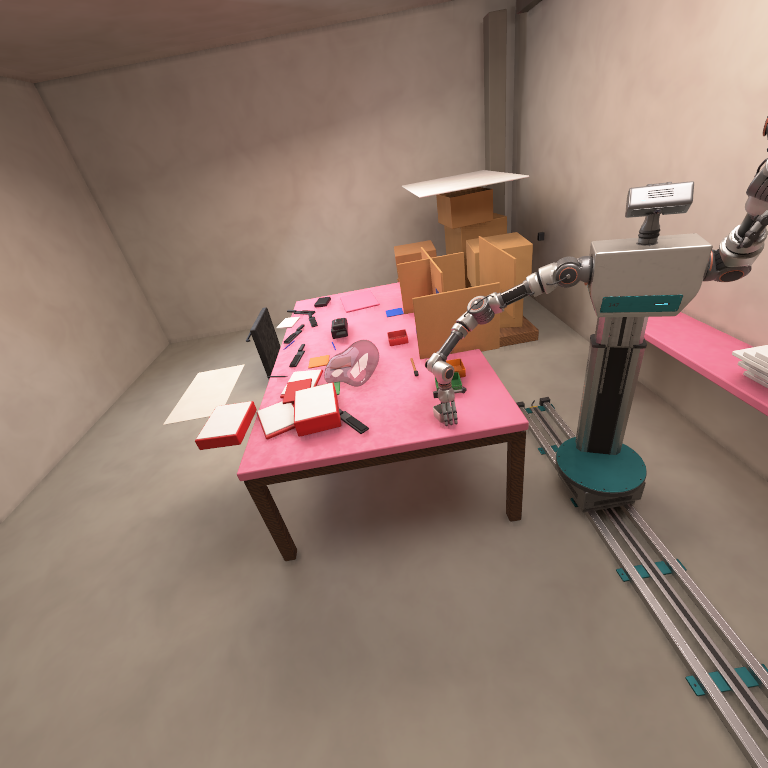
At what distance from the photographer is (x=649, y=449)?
2.38 meters

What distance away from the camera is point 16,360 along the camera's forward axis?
3.12 m

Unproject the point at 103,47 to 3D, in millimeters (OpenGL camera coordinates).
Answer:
(-2454, 2943, -3262)

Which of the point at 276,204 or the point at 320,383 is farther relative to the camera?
the point at 276,204

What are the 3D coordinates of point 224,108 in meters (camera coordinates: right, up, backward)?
(-1.735, 2.997, -4.057)

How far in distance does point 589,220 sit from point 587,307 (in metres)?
0.76

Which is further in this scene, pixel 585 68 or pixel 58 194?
pixel 58 194

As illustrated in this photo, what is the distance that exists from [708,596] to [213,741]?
2184 millimetres

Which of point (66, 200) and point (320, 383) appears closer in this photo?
point (320, 383)

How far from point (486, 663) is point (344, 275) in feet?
14.87

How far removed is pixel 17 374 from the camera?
10.200ft

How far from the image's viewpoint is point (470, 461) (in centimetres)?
254.6

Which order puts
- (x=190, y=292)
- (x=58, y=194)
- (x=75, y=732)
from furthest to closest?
(x=190, y=292)
(x=58, y=194)
(x=75, y=732)

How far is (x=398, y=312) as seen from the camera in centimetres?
298.7

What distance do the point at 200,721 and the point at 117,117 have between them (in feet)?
17.63

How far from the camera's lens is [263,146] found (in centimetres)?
426.5

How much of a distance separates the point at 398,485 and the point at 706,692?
5.299 ft

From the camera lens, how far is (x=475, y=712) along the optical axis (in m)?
1.45

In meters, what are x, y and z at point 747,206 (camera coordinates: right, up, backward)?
(1.069, 0.522, -1.097)

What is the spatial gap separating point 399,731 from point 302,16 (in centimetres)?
517.7

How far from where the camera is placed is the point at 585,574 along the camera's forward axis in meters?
1.81

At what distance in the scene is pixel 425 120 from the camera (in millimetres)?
4263

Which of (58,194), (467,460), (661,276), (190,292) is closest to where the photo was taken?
(661,276)
